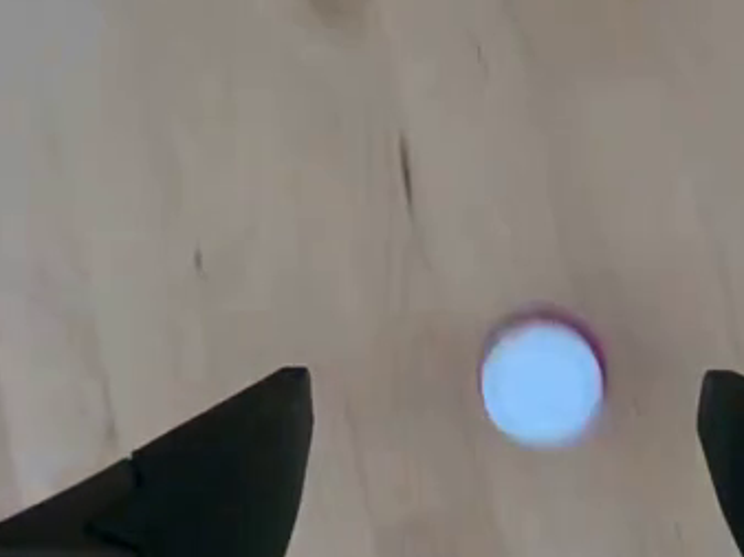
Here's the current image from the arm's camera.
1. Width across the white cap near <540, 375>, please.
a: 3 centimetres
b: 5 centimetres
a
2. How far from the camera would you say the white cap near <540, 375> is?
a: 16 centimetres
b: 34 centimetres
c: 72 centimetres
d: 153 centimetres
a
